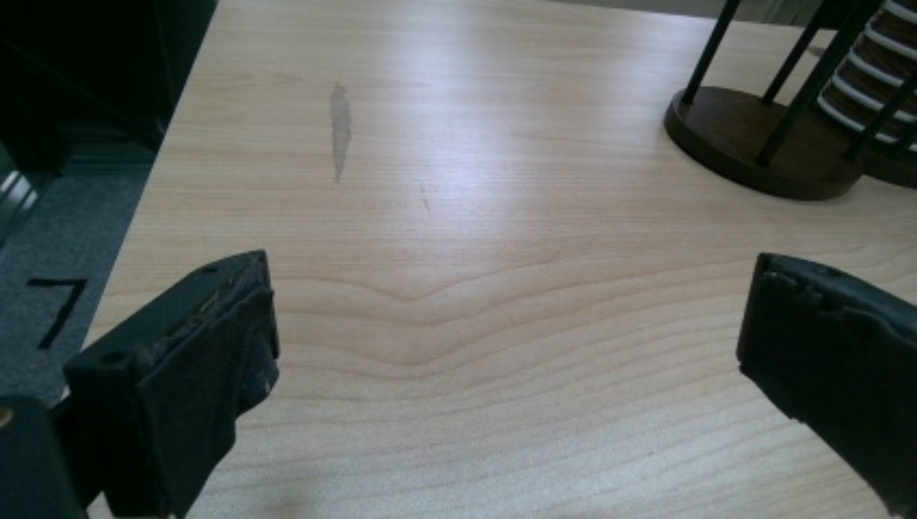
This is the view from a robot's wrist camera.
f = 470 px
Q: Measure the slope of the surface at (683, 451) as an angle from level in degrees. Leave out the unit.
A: 0
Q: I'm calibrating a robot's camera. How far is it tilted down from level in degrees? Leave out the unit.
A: 44
